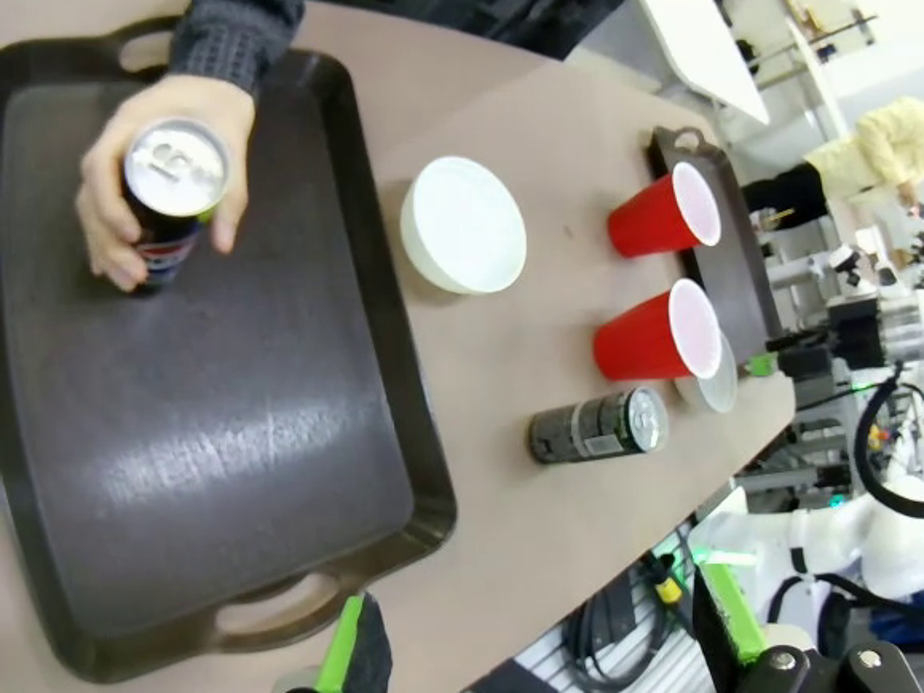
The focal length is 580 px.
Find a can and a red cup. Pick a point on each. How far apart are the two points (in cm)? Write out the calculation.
Can: pixel (626, 422), depth ≈ 42.2 cm
Red cup: pixel (675, 214), depth ≈ 59.2 cm
Gap across the image ≈ 22.6 cm
Depth gap = 59.2 - 42.2 = 17.0 cm
Total distance = √(gap across the image² + depth gap²) = √(22.6² + 17.0²) = 28.3 cm
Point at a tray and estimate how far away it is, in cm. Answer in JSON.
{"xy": [221, 438], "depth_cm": 31.8}
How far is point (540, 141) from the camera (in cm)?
61.0
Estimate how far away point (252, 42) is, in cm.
28.4
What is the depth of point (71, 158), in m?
0.268
